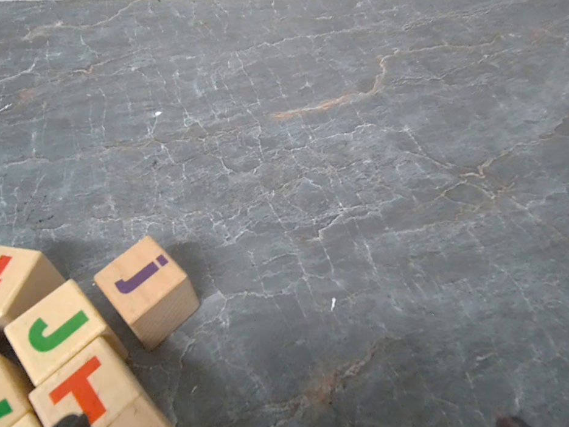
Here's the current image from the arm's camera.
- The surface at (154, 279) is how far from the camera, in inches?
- about 6.9 inches
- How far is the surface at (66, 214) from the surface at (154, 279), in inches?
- about 3.8 inches
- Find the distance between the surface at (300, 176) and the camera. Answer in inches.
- about 9.7 inches
